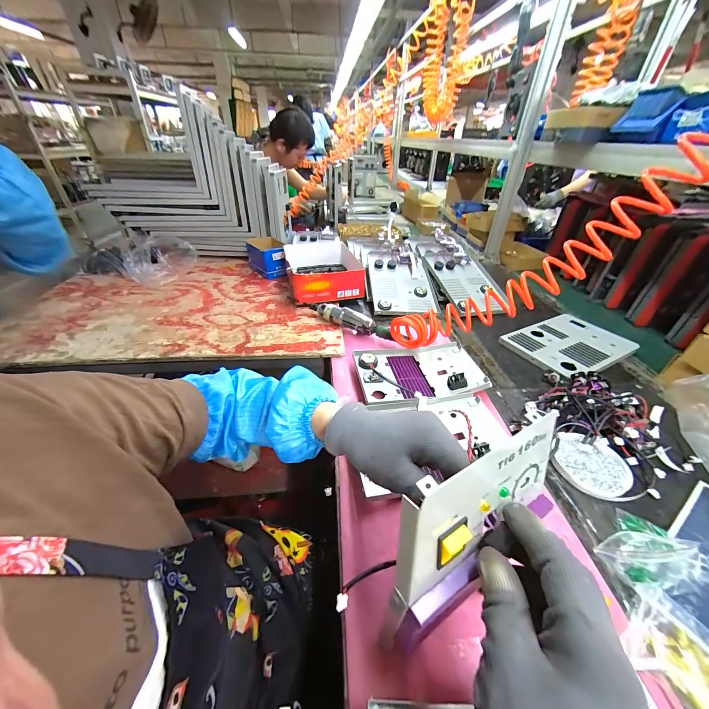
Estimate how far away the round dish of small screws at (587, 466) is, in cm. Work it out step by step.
Opposite edges: (557, 433), (622, 496)
Real size ≈ 13.1 cm
Size in the image = √((622 - 557)² + (496 - 433)²) = 91 px
Focal length ≈ 300 px
Distance from the camera = focal length · real size / size in the image = 300 · 13.1 / 91 = 43.2 cm
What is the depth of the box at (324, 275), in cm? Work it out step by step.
Opposite edges: (288, 279), (364, 269)
Real size ≈ 23.1 cm
Size in the image = √((364 - 288)² + (279 - 269)²) = 77 px
Distance from the camera = focal length · real size / size in the image = 300 · 23.1 / 77 = 90.0 cm
